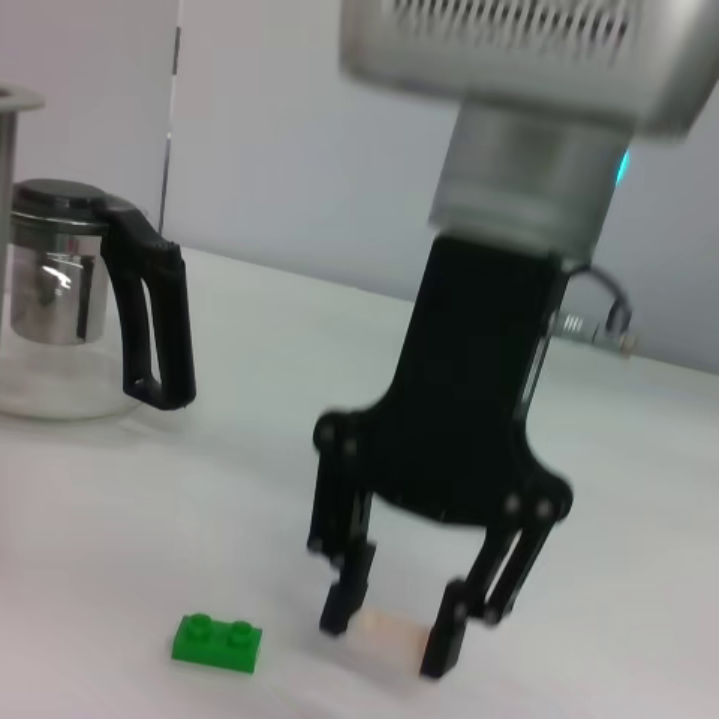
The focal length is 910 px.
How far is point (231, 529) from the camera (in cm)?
43.5
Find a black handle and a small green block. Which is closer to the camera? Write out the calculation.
Black handle: at (141, 258), depth ≈ 46.8 cm
Small green block: at (208, 643), depth ≈ 34.2 cm
Compare the depths: 34.2 < 46.8
Closer to the camera: small green block
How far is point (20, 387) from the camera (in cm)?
50.3
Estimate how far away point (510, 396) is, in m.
0.292
